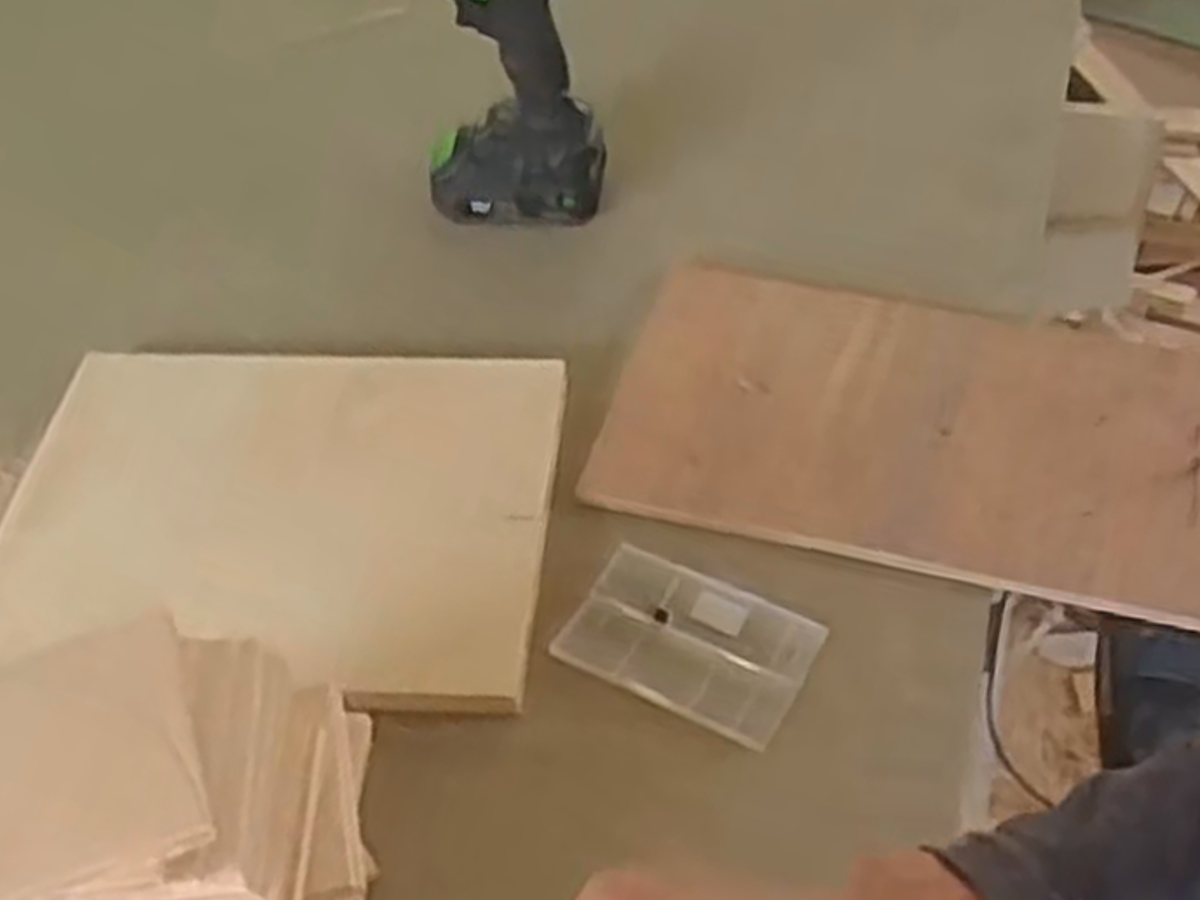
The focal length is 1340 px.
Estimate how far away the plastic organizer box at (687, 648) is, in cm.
72.1
